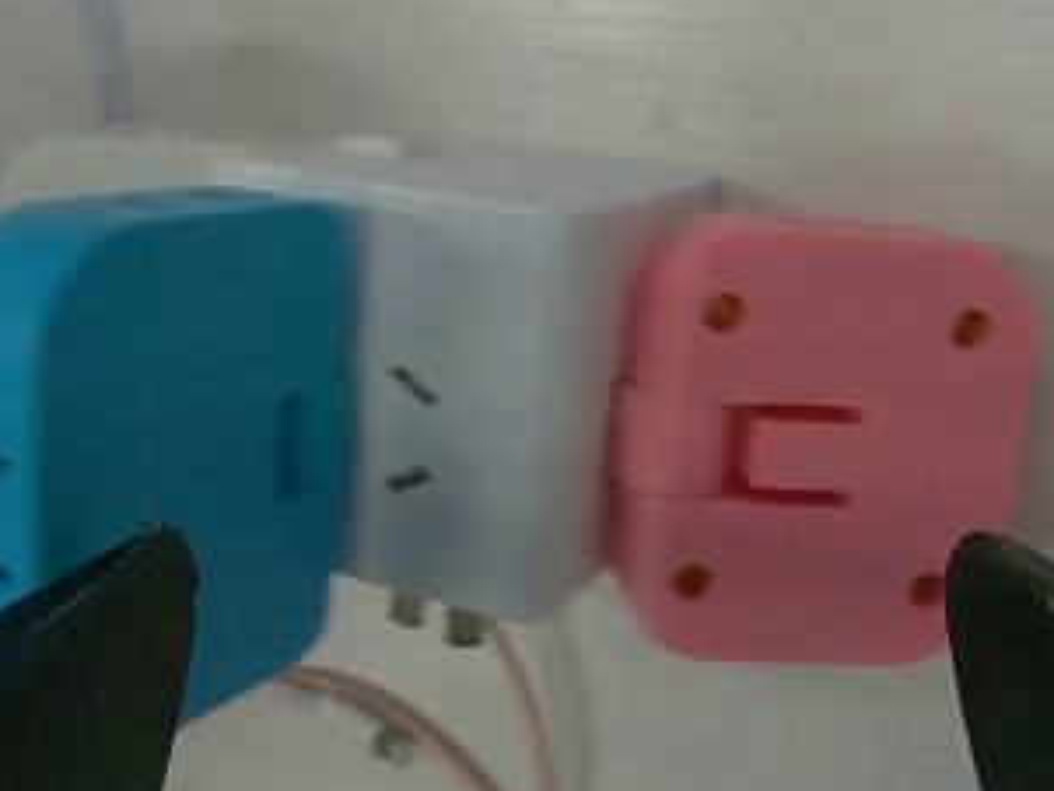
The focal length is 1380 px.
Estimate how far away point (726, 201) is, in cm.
23.2
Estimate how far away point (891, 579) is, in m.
0.198
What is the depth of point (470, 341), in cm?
18.3
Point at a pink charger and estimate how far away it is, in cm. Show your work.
Pixel: (821, 400)
Endpoints: (800, 660), (840, 225)
Size in pixels = √((840 - 800)² + (660 - 225)²) = 437 px
Physical size ≈ 6.2 cm
Depth = focal length × physical size / size in pixels = 1380 × 6.2 / 437 = 19.6 cm
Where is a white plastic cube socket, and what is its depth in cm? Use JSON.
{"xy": [502, 257], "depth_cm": 17.9}
